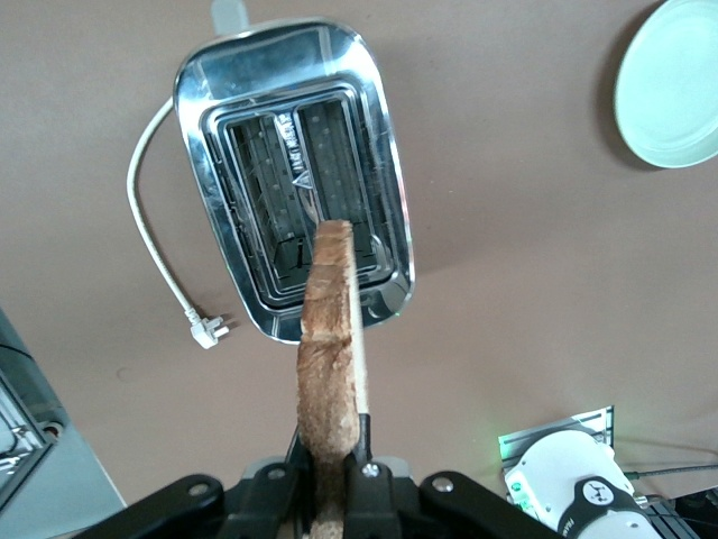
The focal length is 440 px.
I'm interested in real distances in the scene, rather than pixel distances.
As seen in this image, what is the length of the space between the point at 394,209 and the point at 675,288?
524 mm

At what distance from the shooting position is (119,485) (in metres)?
0.635

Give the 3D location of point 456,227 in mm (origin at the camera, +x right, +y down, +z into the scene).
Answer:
(119, -60, 556)

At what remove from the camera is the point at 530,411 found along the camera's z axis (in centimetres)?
68.5

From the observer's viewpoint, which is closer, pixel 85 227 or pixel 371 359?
pixel 85 227

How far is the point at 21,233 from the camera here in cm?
49.1

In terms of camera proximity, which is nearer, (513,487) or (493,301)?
(493,301)

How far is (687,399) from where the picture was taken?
0.719 metres

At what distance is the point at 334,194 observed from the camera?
1.137ft

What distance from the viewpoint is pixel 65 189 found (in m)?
0.480

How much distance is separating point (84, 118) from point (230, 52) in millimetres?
263

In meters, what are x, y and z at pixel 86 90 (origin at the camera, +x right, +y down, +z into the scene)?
(-0.287, -0.191, 0.448)

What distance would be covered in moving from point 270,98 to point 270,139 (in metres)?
0.029

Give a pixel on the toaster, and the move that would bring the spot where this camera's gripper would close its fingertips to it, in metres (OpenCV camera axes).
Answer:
(214, 135), offset (-0.096, -0.162, 0.148)

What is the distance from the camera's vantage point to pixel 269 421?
2.059ft

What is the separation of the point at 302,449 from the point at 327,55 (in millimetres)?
265

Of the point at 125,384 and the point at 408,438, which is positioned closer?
the point at 125,384

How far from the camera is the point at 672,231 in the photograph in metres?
0.598
